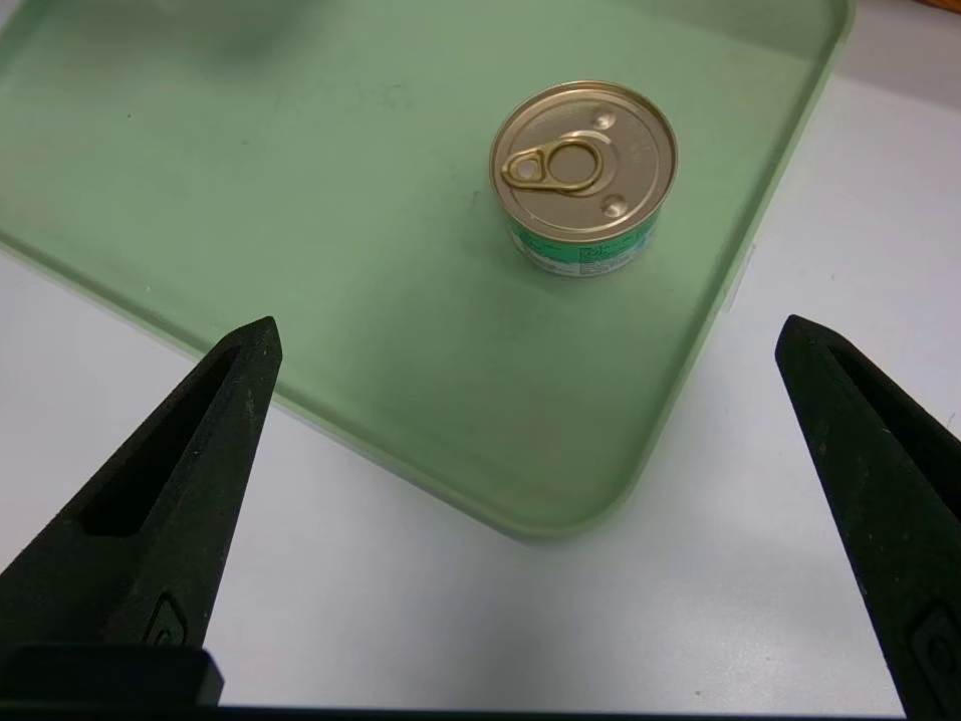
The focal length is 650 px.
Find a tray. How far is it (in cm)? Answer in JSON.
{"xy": [217, 152], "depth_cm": 30.4}
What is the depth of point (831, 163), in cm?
25.6
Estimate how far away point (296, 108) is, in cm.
30.3
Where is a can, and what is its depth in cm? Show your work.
Location: (582, 147)
Endpoints: (493, 144), (658, 205)
Size in the image = sqrt((658 - 493)**2 + (205 - 144)**2) = 176 px
Physical size ~ 6.5 cm
Depth = focal length * physical size / size in the image = 650 * 6.5 / 176 = 24.0 cm
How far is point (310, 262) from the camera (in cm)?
28.0
